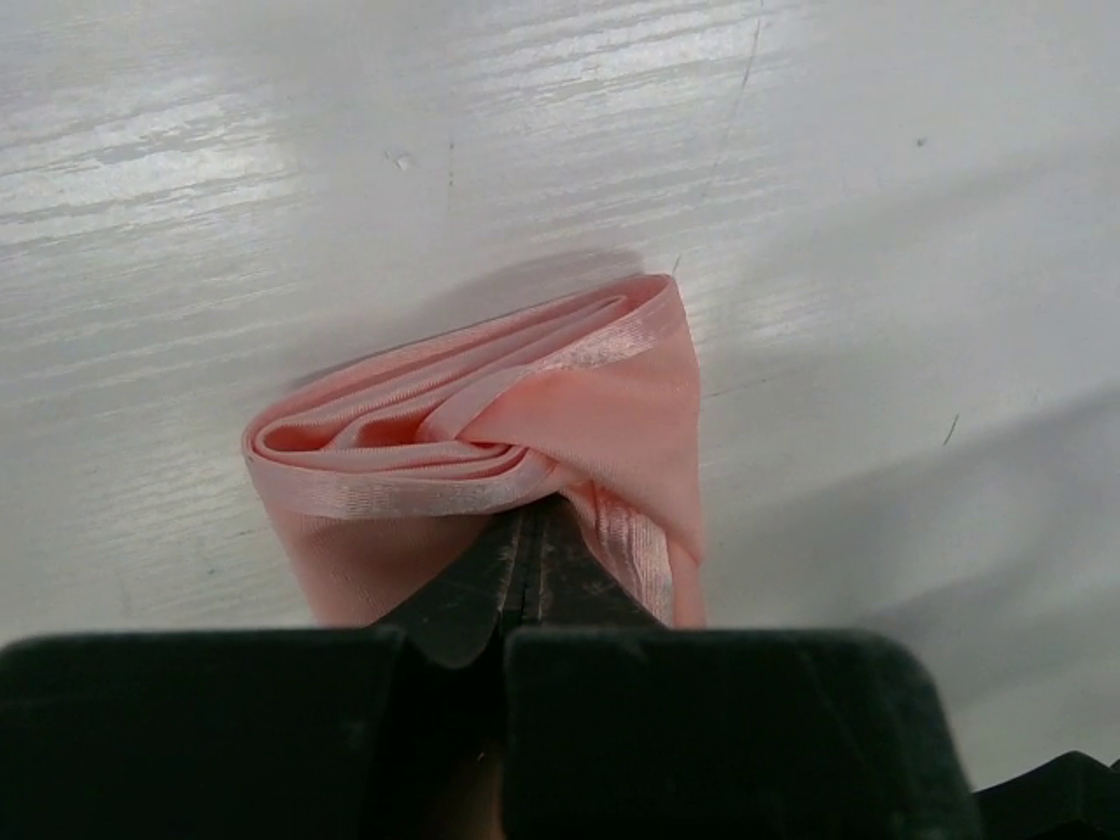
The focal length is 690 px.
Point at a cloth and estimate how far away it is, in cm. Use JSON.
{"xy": [387, 462], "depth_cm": 12.2}
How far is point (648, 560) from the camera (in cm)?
15.6
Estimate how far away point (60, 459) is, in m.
0.126
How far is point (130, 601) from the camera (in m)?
0.140
